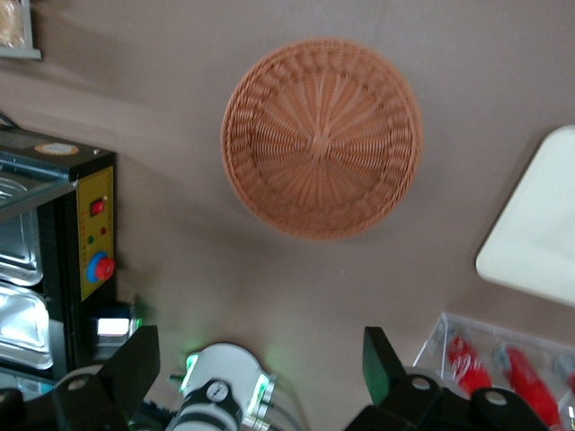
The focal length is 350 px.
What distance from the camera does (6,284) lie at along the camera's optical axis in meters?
0.613

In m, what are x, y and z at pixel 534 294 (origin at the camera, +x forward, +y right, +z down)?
(0.615, 0.434, 0.133)

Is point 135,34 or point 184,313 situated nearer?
point 135,34

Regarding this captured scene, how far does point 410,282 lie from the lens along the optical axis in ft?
2.090

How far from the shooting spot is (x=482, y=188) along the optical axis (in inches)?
21.82

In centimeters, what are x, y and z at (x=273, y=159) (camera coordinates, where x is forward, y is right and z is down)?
(57.0, -2.7, -9.9)

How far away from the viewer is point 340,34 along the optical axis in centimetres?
49.9

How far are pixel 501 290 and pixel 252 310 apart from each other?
1.531 feet

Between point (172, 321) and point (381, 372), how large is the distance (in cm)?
71.3

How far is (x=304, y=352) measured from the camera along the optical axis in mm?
735

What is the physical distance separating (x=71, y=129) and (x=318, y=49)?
452 mm

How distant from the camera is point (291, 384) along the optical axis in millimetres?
775

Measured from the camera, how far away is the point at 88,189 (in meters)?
0.557

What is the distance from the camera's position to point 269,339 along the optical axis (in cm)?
73.4

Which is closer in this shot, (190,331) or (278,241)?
(278,241)

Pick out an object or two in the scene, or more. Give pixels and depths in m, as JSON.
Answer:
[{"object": "tray", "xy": [536, 229], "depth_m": 0.566}, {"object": "empty basket", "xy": [322, 148], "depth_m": 0.552}]

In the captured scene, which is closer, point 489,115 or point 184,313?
point 489,115

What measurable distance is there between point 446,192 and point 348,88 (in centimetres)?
23.1
